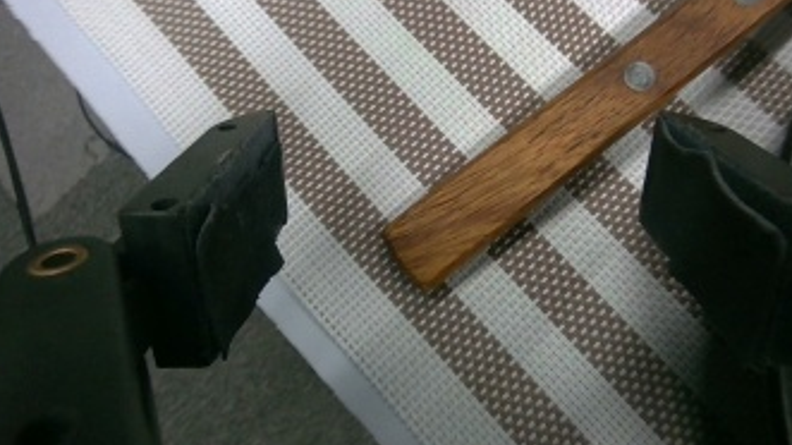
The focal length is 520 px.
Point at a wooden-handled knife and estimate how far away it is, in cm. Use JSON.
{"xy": [489, 194], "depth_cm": 10.8}
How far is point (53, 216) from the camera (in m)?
0.782
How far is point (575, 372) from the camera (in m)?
0.107
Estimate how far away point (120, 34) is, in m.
0.133
